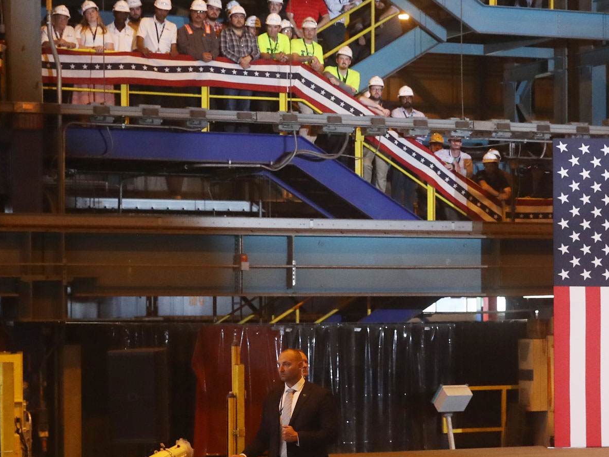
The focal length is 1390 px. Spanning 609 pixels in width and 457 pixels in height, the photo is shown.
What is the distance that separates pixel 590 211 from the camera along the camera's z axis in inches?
619

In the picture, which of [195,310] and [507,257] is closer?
[507,257]

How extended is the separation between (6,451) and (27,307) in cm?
350

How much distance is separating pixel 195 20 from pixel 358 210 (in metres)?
3.78

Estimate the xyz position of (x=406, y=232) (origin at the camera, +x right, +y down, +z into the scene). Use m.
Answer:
(1.42, 0.05, 19.36)

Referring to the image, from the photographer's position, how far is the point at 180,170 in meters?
23.3

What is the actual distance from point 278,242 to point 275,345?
1.40m

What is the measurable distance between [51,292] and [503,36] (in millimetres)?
8798

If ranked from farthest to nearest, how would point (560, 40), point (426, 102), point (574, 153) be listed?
point (426, 102)
point (560, 40)
point (574, 153)

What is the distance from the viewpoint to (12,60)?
19.0 metres

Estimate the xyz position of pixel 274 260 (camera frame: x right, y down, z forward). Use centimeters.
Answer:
(-40, 43, 1910)

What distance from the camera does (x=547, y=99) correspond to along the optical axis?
31.4 m

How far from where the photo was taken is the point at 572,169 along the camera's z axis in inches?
632

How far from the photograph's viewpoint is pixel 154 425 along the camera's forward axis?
15.6 meters

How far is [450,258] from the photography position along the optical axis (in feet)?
64.4

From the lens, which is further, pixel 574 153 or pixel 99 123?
pixel 99 123

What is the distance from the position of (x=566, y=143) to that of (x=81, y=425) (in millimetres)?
8027

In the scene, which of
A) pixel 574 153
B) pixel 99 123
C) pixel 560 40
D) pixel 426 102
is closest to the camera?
pixel 574 153

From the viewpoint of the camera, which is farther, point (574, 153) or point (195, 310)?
point (195, 310)

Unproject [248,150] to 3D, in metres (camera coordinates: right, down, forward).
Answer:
(-0.78, -1.11, 20.30)

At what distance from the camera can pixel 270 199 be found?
27688 mm

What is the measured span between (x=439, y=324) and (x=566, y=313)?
233 inches

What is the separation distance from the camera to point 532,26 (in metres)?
21.7
